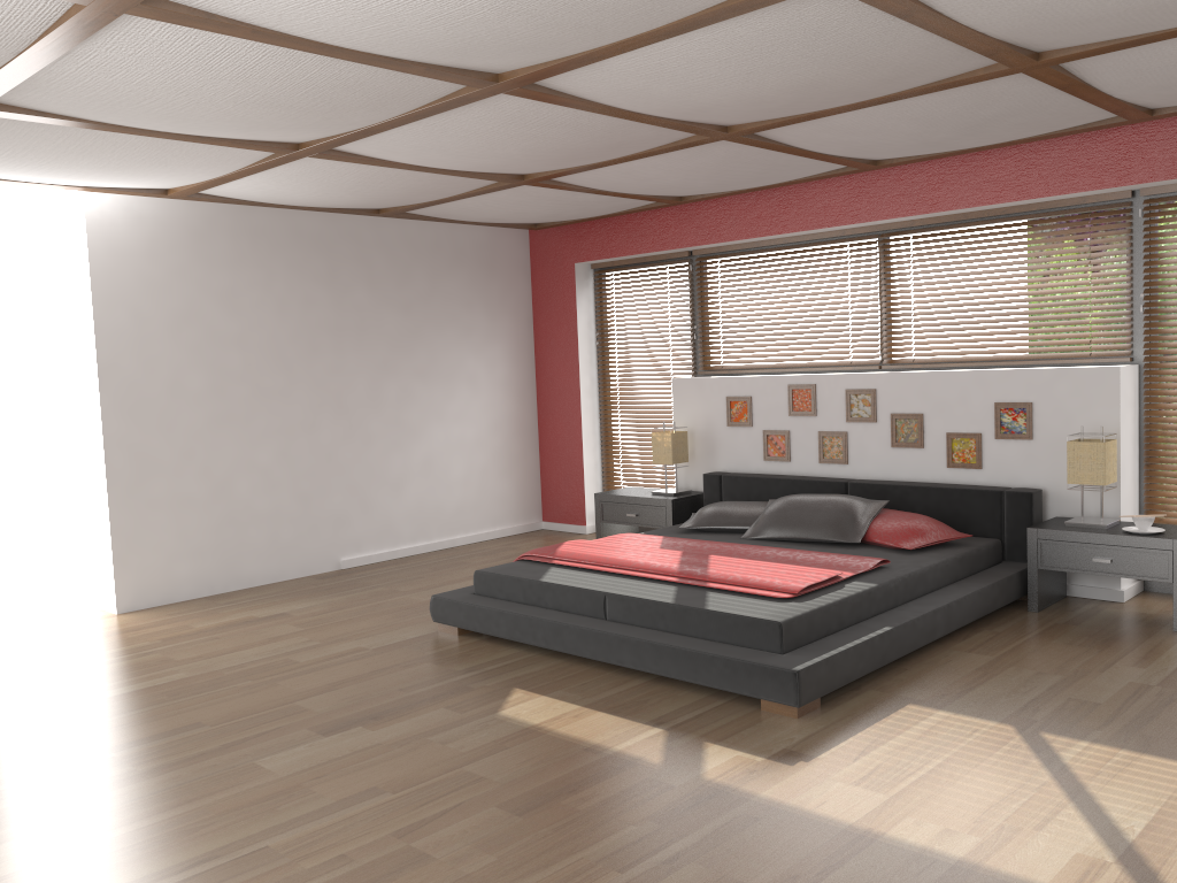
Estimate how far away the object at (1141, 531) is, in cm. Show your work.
Opposite edges: (1122, 529), (1165, 530)
Actual span ~ 20.5 cm
Span in pixels = sqrt((1165 - 1122)**2 + (530 - 529)**2) = 43 px
Focal length ~ 1020 px
Distance from the camera = focal length * actual span / span in pixels = 1020 * 20.5 / 43 = 486.3 cm
